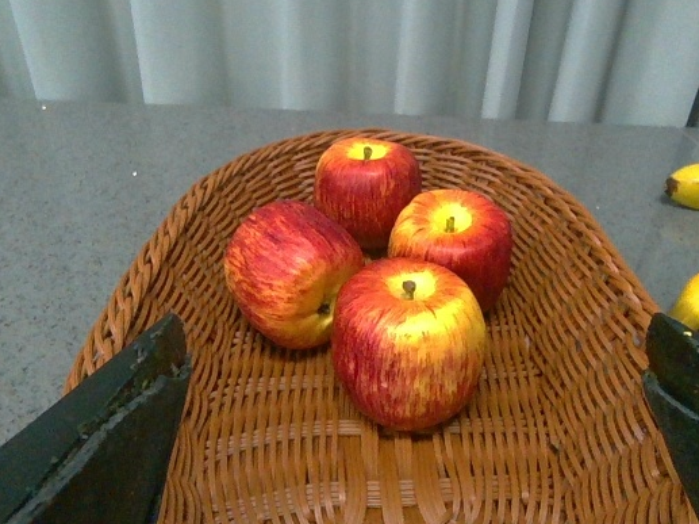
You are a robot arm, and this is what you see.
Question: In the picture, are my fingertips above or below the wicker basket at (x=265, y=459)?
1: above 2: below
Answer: 1

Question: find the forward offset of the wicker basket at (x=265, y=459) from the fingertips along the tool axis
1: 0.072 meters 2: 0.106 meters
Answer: 1

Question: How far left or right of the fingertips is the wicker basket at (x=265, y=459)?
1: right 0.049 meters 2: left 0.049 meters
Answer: 2

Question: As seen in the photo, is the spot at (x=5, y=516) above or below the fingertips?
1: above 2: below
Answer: 2

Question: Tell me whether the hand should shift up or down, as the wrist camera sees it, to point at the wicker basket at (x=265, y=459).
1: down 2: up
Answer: 1

